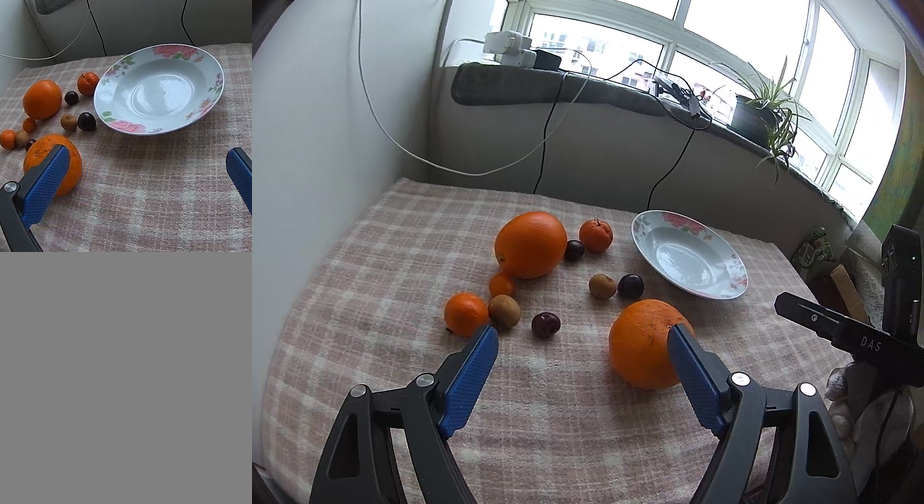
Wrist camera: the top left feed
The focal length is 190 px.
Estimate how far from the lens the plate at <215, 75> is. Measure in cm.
22.0 centimeters
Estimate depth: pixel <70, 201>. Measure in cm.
20.8 centimeters
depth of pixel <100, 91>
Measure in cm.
27.2 centimeters
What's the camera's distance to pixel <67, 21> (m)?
0.491 meters
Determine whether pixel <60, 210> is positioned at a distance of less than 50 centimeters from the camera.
Yes
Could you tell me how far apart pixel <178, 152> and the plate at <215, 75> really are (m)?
0.112 meters
